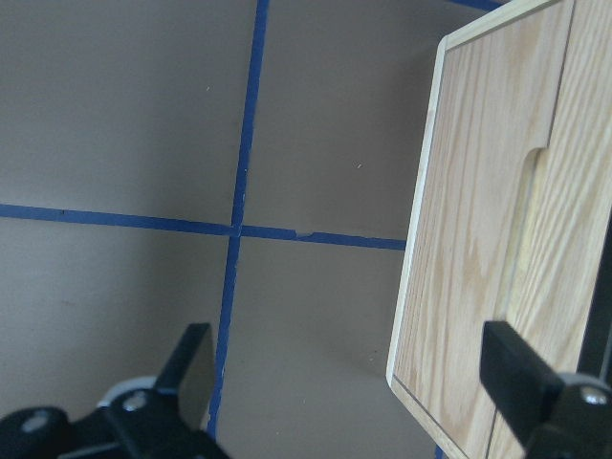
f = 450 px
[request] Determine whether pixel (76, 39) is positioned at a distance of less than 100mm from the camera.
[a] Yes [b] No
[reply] [b]
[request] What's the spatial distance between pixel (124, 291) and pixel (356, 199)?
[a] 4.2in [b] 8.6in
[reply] [b]
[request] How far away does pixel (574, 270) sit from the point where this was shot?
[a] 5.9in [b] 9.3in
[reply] [b]
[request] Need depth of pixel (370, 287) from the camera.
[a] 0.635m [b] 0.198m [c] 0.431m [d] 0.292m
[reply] [c]
